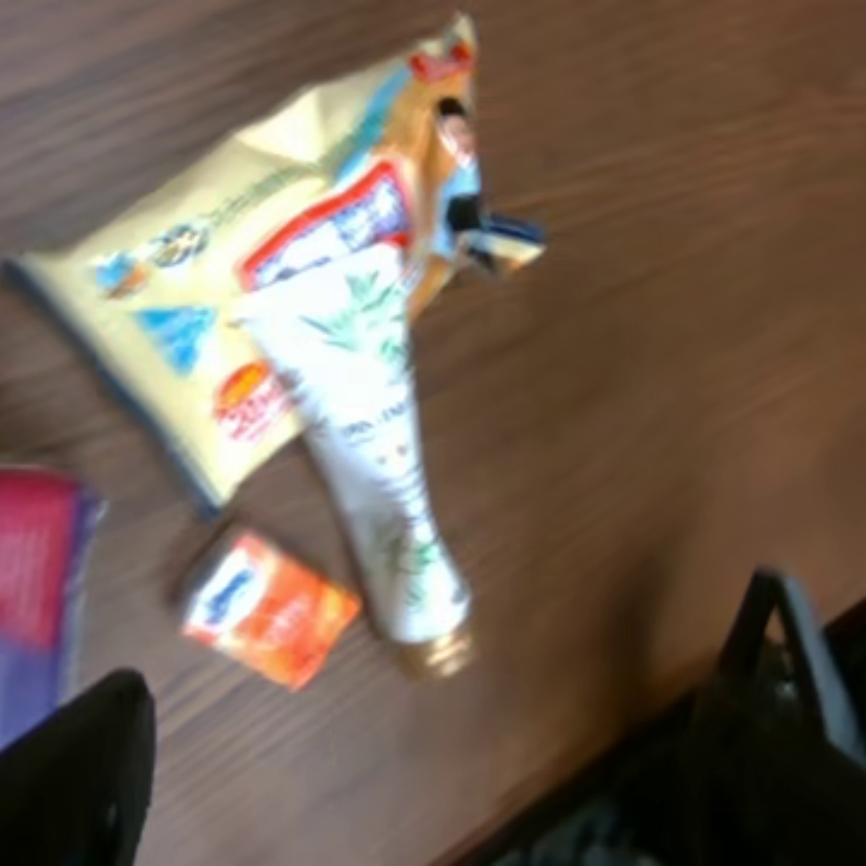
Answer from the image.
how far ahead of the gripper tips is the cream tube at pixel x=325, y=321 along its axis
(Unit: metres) 0.252 m.
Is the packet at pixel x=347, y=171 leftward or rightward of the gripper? Left.
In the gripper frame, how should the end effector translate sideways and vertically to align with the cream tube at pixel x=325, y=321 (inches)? Left by 1.4 in / down by 1.2 in.
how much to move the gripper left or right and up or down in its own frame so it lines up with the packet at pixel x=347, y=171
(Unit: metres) Left by 0.025 m / up by 0.028 m.
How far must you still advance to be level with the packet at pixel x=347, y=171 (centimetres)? 26.9 cm.
